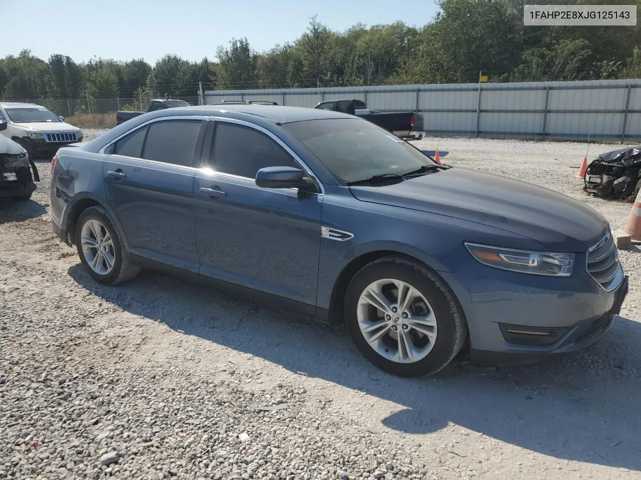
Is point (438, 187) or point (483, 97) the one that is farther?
point (483, 97)

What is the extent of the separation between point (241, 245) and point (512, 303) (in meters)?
2.00

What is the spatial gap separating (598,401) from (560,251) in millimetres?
984

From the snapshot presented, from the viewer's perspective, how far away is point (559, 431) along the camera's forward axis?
9.07 feet

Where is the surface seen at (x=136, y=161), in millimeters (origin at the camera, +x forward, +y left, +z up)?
(4539, 1684, 717)

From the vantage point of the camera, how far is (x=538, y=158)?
15.1m

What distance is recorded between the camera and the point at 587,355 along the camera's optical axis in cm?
354

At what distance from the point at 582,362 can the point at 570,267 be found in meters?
0.98

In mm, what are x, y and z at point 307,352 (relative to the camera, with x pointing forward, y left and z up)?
(3660, 98, -833)

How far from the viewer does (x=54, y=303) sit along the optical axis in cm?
451

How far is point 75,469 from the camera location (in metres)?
2.48

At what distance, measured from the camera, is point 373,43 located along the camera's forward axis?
63062 millimetres

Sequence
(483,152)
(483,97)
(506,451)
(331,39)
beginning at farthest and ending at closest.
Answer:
(331,39) → (483,97) → (483,152) → (506,451)

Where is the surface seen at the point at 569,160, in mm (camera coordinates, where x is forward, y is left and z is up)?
(14781, -7409, 2380)

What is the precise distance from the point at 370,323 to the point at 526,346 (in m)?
0.97

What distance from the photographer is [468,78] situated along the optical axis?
36312 mm

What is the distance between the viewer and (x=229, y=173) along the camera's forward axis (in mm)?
3941

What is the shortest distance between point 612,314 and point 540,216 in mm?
796

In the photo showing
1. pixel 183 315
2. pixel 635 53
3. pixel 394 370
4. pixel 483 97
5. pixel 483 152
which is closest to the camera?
pixel 394 370

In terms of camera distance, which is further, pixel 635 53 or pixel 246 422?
pixel 635 53

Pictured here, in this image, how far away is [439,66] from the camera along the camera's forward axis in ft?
123

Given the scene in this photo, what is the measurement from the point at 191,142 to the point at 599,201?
750 centimetres

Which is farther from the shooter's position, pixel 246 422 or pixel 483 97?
pixel 483 97
